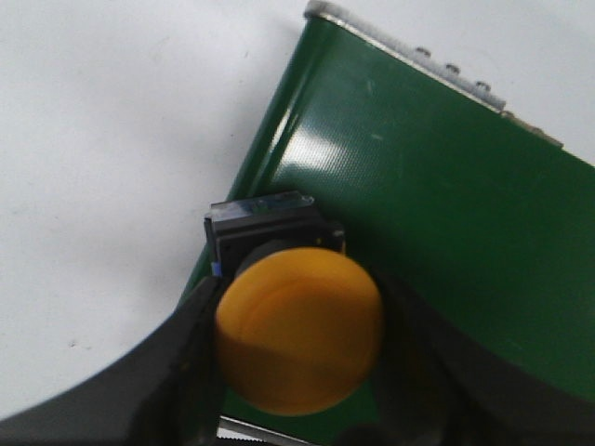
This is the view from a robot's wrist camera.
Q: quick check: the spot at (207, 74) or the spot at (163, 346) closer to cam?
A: the spot at (163, 346)
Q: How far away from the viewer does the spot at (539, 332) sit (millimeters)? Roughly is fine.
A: 201 millimetres
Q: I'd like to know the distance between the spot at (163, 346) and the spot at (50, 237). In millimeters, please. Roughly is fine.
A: 179 millimetres
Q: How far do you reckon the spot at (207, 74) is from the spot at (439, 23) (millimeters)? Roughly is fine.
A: 122 millimetres
